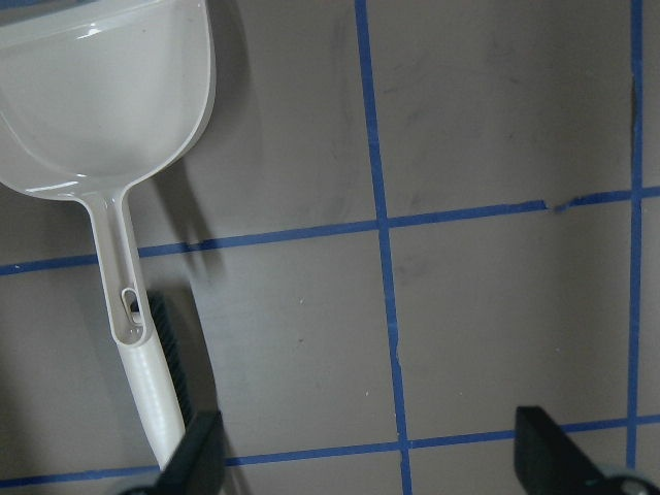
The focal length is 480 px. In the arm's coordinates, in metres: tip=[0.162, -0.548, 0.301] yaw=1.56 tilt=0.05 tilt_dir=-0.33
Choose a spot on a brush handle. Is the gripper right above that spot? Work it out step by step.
Brush handle: at (134, 329)
Spot straight below the gripper: (351, 261)
Offset right in the image ≈ -0.177 m
Offset up in the image ≈ -0.036 m
Image right, in the arm's axes = (cos(yaw), sin(yaw)) = (cos(1.56), sin(1.56)) = (0.011, 1.000)
Image up, in the arm's axes = (-sin(yaw), cos(yaw)) = (-1.000, 0.011)
Move = offset right · image right + offset up · image up = -0.177 · (0.011, 1.000) + (-0.036) · (-1.000, 0.011) = (0.034, -0.177) m
Goal = tip + move = (0.162, -0.548) + (0.034, -0.177) = (0.196, -0.725) m
Length of the move = √(0.034² + (-0.177)²) = 0.180 m
Lined up (within 0.02 m)? 0.180 ≥ 0.02, so no
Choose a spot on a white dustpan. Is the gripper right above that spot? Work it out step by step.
White dustpan: at (108, 79)
Spot straight below the gripper: (351, 261)
Offset right in the image ≈ -0.214 m
Offset up in the image ≈ 0.172 m
Image right, in the arm's axes = (cos(yaw), sin(yaw)) = (cos(1.56), sin(1.56)) = (0.011, 1.000)
Image up, in the arm's axes = (-sin(yaw), cos(yaw)) = (-1.000, 0.011)
Move = offset right · image right + offset up · image up = -0.214 · (0.011, 1.000) + 0.172 · (-1.000, 0.011) = (-0.174, -0.212) m
Goal = tip + move = (0.162, -0.548) + (-0.174, -0.212) = (-0.012, -0.760) m
Length of the move = √((-0.174)² + (-0.212)²) = 0.274 m
Lined up (within 0.02 m)? 0.274 ≥ 0.02, so no
